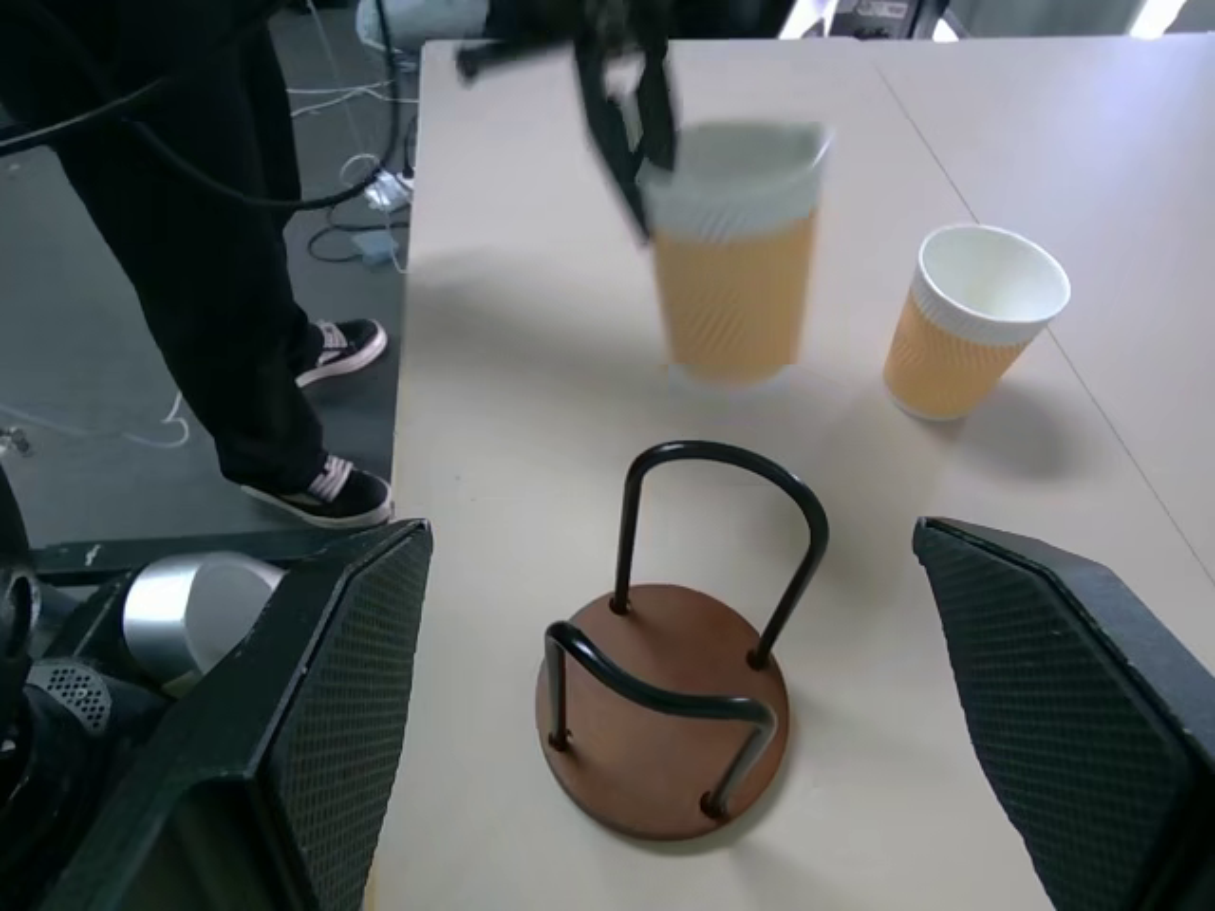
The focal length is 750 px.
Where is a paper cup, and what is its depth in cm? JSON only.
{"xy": [990, 289], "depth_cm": 39.1}
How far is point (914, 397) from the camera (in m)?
0.41
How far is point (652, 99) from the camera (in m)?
0.25
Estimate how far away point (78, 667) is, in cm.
38.0
